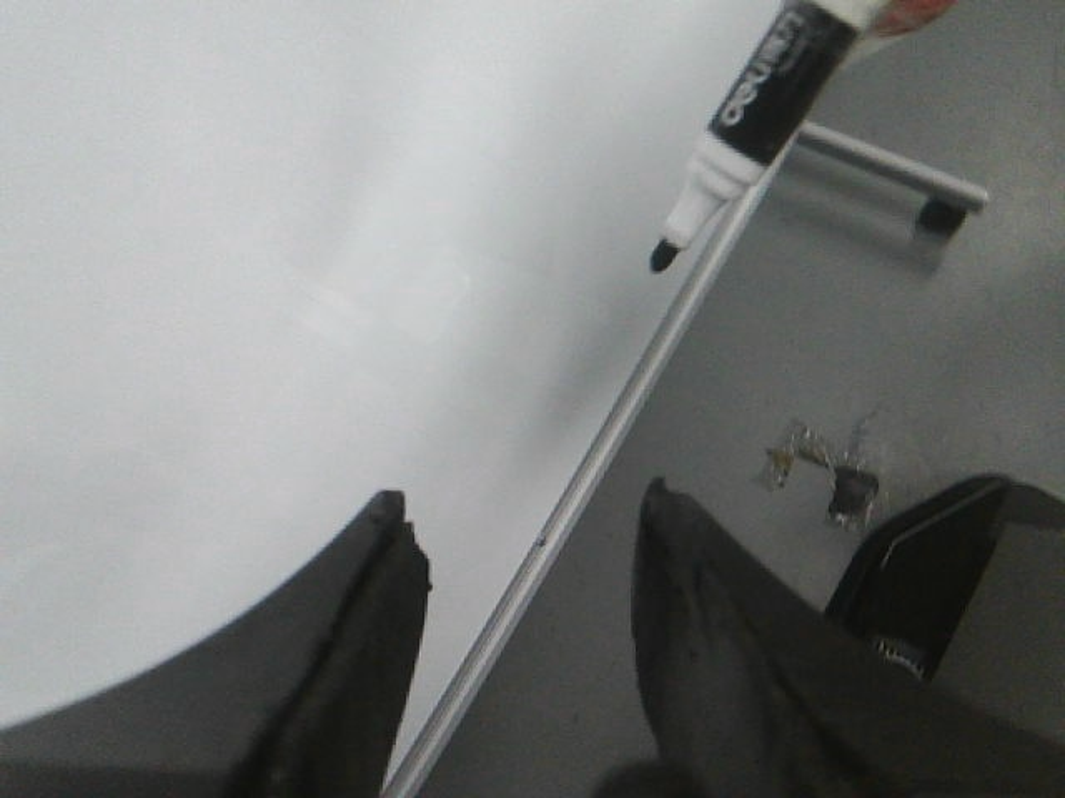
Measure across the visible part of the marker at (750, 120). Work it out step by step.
True size ≈ 1.3 cm
Opposite edges: (725, 102), (784, 145)
Size in the image = √((784 - 725)² + (145 - 102)²) = 73 px
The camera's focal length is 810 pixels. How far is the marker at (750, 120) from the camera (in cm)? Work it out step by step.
Depth = focal length × true size / size in the image = 810 × 1.3 / 73 = 14.4 cm
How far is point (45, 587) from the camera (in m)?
0.258
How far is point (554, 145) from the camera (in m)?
0.341
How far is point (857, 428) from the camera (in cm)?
112.9
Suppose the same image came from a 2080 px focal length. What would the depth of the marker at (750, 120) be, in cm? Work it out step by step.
Depth = focal length × true size / size in the image = 2080 × 1.3 / 73 = 37.0 cm
